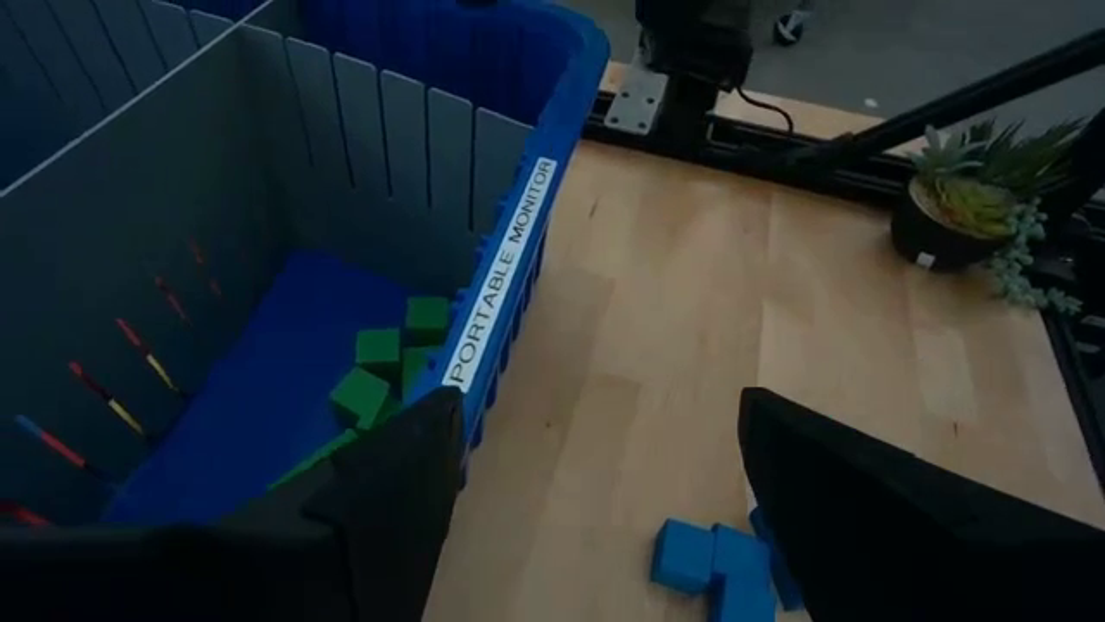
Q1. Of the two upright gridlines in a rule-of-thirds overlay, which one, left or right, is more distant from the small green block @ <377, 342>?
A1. right

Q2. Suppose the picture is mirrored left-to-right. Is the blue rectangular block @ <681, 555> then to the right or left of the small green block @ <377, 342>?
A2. left

